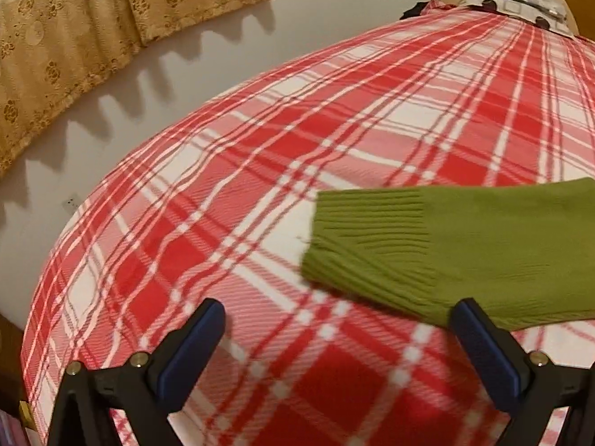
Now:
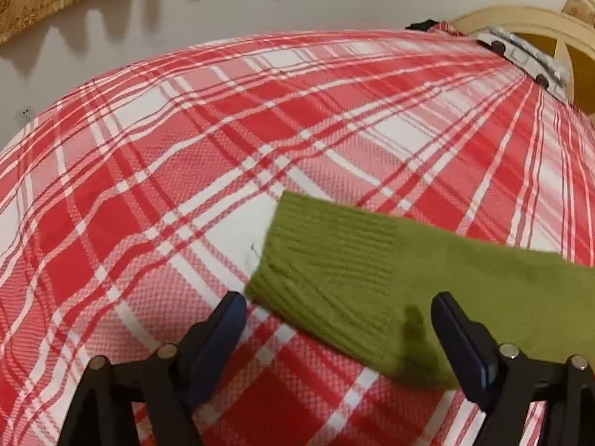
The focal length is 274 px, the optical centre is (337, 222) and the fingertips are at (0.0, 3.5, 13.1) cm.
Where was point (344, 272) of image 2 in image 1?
[383, 242]
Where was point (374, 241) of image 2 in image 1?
[406, 212]
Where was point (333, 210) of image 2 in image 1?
[363, 195]
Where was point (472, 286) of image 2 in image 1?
[508, 230]
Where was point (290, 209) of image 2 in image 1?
[326, 205]
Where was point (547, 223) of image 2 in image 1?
[578, 155]
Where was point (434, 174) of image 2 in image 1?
[451, 141]
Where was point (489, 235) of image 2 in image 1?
[517, 181]
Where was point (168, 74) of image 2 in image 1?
[196, 130]
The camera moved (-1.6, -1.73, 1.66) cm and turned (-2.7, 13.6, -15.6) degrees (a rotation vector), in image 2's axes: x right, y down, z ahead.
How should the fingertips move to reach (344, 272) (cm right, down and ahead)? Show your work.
Match in image 1: (383, 242)
Lens distortion: small
Without the rotation = (383, 242) rotated by (2.7, -13.6, 15.6) degrees = (313, 232)
Shift in y = 232 - 272 = -40 px
Pixels from centre = 232 - 222 = 10 px
Depth = (focal length * move down - pixels from centre * move ahead) / shift = (274 * (-1.73) - 10 * 1.66) / (-40) = (-474.02 - 16.6) / (-40) = -490.62 / (-40) = 12.3 cm
Right of the camera = (x - centre x) * depth / focal length = (344 - 337) * 12.3 / 274 = 0.3 cm
Down from the camera = (y - centre y) * depth / focal length = (272 - 222) * 12.3 / 274 = 2.2 cm
From the fingertips = (right, down, depth) - fingertips = (0.3, 2.2, 12.3) - (0.0, 3.5, 13.1) = (0.3, -1.3, -0.8) cm
Would closing now pinch that exact spot? maybe
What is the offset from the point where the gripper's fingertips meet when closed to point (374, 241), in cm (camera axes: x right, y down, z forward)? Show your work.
Match in image 1: (406, 212)
Lens distortion: small
Without the rotation = (406, 212) rotated by (2.7, -13.6, 15.6) degrees = (342, 209)
Shift in x = 342 - 374 = -32 px
Pixels from centre = 342 - 337 = 5 px
Depth = (focal length * move right - pixels from centre * move ahead) / shift = (274 * (-1.6) - 5 * 1.66) / (-32) = (-438.4 - 8.3) / (-32) = -446.7 / (-32) = 14.0 cm
Right of the camera = (x - centre x) * depth / focal length = (374 - 337) * 14.0 / 274 = 1.9 cm
Down from the camera = (y - centre y) * depth / focal length = (241 - 222) * 14.0 / 274 = 1.0 cm
From the fingertips = (right, down, depth) - fingertips = (1.9, 1.0, 14.0) - (0.0, 3.5, 13.1) = (1.9, -2.5, 0.9) cm
Would closing now pinch that exact spot? no
